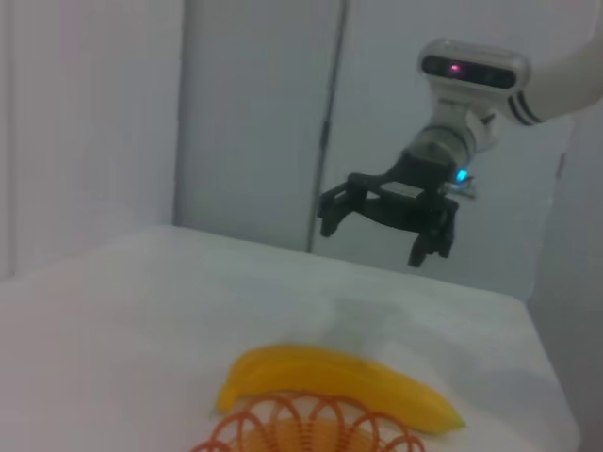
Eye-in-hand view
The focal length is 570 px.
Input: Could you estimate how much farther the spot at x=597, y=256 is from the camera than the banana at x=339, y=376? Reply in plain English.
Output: By about 14.8 inches.
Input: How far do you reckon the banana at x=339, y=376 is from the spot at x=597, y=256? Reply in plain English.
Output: Around 21.9 inches.
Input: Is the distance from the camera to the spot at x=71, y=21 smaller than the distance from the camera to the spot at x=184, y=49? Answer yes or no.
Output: Yes.
